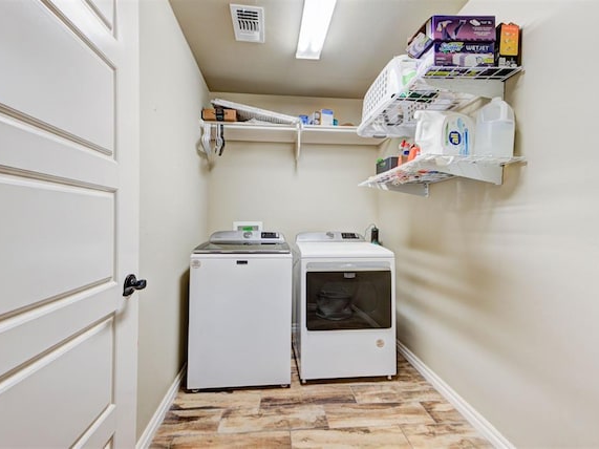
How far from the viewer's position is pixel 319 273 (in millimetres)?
1917

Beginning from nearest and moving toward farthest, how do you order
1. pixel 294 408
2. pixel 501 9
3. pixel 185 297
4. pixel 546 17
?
pixel 546 17 → pixel 501 9 → pixel 294 408 → pixel 185 297

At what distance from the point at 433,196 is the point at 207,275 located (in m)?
1.69

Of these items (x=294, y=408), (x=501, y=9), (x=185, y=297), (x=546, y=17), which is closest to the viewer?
(x=546, y=17)

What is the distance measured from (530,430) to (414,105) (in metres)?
1.69

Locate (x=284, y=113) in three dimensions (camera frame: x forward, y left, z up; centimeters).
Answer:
(269, 16, 113)

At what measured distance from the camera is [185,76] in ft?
6.07

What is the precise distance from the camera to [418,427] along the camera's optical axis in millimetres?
1529

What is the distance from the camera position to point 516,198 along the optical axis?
1274 mm

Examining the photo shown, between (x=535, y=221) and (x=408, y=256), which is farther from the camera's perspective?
(x=408, y=256)

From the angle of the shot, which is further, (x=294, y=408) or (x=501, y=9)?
(x=294, y=408)

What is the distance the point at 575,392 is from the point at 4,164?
1892 millimetres

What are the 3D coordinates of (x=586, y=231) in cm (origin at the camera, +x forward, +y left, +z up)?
(101, -105, -3)

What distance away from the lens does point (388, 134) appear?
6.39ft

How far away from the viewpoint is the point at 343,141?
2.71m

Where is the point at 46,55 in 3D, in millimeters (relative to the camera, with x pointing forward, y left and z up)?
(573, 570, 381)

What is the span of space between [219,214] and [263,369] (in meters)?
1.50

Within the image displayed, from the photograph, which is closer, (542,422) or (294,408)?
(542,422)

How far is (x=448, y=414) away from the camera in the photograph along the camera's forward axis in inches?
63.9

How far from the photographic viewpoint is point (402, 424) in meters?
1.55

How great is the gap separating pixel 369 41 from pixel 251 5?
0.86 meters

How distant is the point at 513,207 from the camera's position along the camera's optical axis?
4.24ft

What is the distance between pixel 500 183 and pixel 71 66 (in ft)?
5.70
